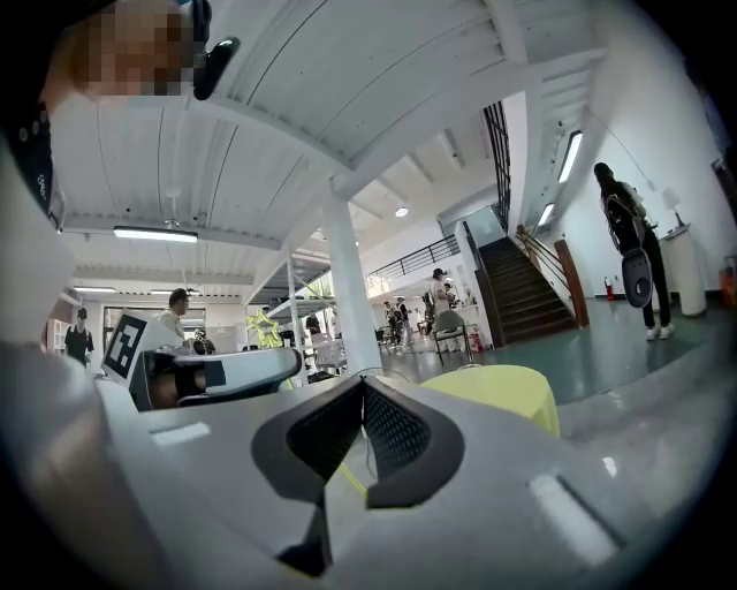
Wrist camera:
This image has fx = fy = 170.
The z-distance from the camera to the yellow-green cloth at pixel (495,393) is 1.8 feet.
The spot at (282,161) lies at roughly 4.8 feet from the camera.
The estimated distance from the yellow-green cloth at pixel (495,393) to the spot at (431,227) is 24.1 feet.
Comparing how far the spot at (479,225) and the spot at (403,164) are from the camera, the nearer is the spot at (403,164).
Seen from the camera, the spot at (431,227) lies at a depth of 22.5 feet.
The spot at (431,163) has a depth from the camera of 17.5 feet.
